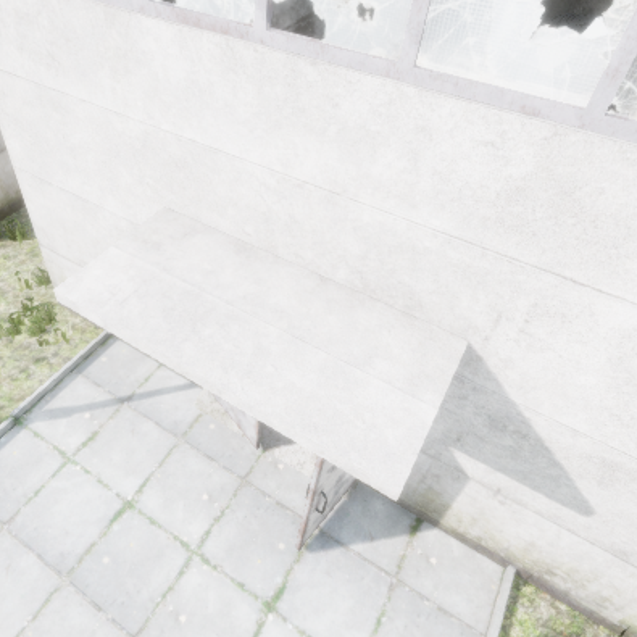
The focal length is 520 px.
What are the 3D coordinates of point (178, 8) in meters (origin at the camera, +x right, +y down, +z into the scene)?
(-1.09, -2.39, 3.70)

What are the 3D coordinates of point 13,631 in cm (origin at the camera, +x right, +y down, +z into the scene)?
(-312, 317, 512)

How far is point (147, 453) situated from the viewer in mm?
6570

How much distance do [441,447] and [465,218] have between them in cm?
268

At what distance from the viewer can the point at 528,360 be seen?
4297mm

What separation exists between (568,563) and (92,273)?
214 inches

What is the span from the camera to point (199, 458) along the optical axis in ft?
21.8

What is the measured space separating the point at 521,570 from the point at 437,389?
11.0 ft

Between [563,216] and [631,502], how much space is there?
2712mm

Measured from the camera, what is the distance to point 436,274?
4.16m

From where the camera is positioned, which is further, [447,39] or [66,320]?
[447,39]

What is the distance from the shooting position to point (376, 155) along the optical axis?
146 inches

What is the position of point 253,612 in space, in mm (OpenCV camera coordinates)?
(-724, 3062, 5634)

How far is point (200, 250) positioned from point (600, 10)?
659 inches

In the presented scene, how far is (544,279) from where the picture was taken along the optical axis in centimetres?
378

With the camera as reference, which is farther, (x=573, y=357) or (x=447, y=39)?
(x=447, y=39)

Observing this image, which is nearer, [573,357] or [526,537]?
[573,357]

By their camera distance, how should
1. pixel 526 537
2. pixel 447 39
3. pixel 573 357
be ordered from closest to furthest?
pixel 573 357 → pixel 526 537 → pixel 447 39

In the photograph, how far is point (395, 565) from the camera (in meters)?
6.19

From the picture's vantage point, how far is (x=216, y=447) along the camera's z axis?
678 cm

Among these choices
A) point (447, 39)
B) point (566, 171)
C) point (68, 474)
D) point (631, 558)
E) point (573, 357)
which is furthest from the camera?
point (447, 39)

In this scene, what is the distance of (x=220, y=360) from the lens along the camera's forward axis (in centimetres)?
396

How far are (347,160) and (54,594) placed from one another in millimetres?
5347
